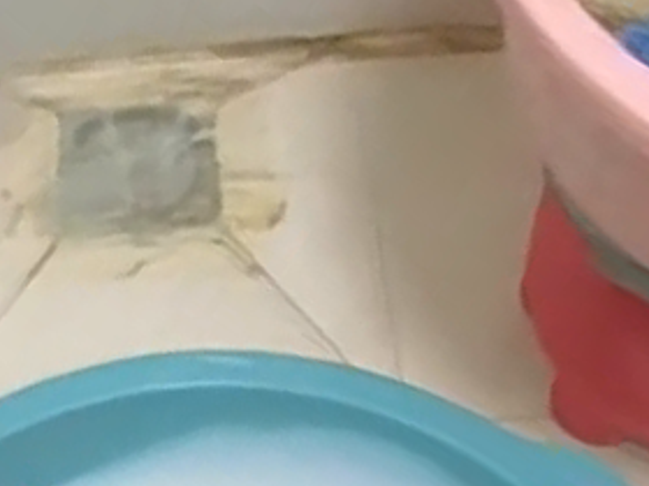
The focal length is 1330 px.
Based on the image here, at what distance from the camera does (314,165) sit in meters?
0.874

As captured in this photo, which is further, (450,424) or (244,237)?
(244,237)

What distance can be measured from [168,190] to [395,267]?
0.154 meters

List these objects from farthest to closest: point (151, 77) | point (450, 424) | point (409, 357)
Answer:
point (151, 77), point (409, 357), point (450, 424)

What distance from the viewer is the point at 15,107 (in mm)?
884

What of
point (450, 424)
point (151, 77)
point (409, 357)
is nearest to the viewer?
point (450, 424)

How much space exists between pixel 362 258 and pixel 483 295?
3.07 inches

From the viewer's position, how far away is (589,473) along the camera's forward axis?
54.9 cm

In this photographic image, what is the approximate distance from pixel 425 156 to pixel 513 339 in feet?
0.454

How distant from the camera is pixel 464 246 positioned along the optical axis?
0.853 metres

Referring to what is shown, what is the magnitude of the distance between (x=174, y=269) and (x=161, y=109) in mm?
129

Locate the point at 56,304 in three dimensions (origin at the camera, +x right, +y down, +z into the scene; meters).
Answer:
(-0.166, 0.038, 0.815)

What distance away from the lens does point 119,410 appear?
1.839 feet

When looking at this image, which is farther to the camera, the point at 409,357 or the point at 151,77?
the point at 151,77

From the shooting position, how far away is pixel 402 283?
33.22 inches

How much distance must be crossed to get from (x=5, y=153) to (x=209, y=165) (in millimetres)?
135

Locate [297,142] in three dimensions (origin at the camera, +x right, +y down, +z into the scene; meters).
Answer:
(-0.018, -0.065, 0.880)

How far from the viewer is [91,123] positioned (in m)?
0.897

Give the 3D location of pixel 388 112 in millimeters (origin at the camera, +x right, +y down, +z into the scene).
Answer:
(41, -85, 898)

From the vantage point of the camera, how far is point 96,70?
903mm

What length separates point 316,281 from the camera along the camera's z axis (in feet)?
2.771

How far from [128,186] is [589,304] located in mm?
307
